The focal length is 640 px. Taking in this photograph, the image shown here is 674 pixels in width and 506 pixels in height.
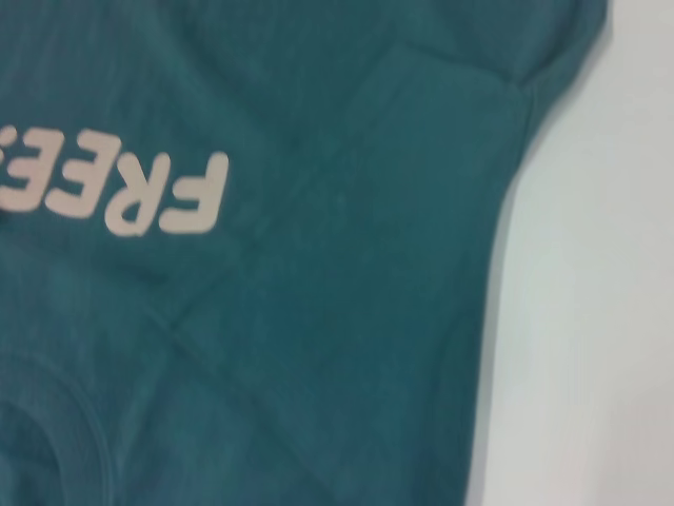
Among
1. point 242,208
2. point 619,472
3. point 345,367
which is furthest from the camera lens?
point 242,208

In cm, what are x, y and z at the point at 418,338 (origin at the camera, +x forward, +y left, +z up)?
(29.6, -3.5, -3.8)

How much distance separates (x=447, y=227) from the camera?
0.31m

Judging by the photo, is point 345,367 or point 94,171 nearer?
point 345,367

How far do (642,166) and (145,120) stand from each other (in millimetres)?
276

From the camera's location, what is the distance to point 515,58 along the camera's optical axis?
338 millimetres

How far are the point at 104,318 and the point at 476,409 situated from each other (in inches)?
7.88

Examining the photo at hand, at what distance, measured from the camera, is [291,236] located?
332 millimetres

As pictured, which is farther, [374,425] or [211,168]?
[211,168]

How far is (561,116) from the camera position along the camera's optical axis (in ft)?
1.05

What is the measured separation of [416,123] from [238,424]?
0.580 feet

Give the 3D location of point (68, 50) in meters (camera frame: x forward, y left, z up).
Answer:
(0.430, 0.183, 0.138)

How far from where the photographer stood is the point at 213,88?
1.255 ft

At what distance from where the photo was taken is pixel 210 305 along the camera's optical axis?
33.0 cm

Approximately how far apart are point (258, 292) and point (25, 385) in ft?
0.45

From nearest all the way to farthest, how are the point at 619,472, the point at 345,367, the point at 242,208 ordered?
the point at 619,472 → the point at 345,367 → the point at 242,208

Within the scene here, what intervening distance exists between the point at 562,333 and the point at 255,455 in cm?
15.0

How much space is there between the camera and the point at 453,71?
0.34 m

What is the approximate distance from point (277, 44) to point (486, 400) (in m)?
0.24

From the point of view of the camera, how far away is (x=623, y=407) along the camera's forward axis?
0.27 metres

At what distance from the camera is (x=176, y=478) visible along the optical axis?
11.89 inches

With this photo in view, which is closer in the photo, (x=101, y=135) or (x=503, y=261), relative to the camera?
(x=503, y=261)

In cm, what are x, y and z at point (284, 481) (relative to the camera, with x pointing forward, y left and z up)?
(28.8, 2.6, -10.1)
